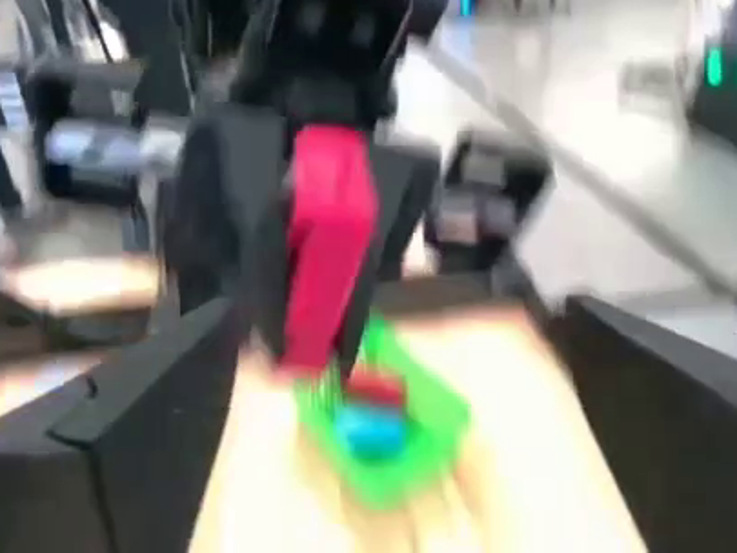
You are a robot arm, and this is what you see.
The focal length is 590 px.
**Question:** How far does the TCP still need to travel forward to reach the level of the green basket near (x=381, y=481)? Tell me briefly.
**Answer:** Around 27.2 cm to go.

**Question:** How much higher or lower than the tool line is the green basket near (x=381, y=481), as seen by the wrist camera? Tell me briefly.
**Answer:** Approximately 30.1 cm down.

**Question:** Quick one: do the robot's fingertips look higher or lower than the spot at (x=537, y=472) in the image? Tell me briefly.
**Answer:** The robot's fingertips are higher in the image.

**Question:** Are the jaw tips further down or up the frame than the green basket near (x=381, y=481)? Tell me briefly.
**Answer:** In the frame, the jaw tips appear further up.

